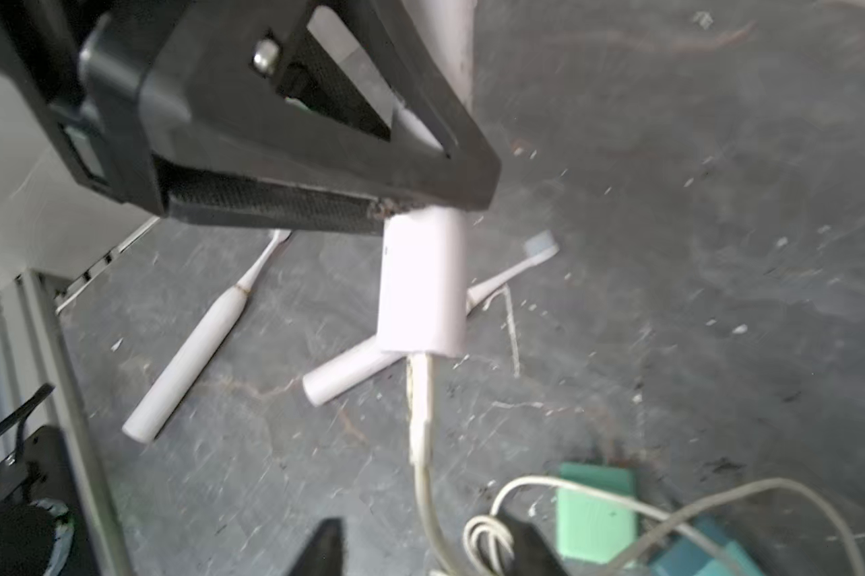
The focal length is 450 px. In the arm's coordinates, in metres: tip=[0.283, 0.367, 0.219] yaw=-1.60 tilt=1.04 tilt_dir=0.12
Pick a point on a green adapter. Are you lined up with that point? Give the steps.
Green adapter: at (593, 523)
Spot straight below the gripper: (517, 570)
Error right in the image ≈ 0.044 m
Error up in the image ≈ 0.019 m
Image right, in the arm's axes = (cos(yaw), sin(yaw)) = (cos(-1.60), sin(-1.60)) = (-0.029, -1.000)
Image up, in the arm's axes = (-sin(yaw), cos(yaw)) = (1.000, -0.029)
Move = error right * image right + error up * image up = 0.044 * (-0.029, -1.000) + 0.019 * (1.000, -0.029) = (0.018, -0.045) m
Goal = tip + move = (0.283, 0.367) + (0.018, -0.045) = (0.301, 0.322) m
Distance to move = sqrt(0.018^2 + (-0.045)^2) = 0.048 m
Lined up (within 0.02 m)? 0.048 >= 0.02, so no
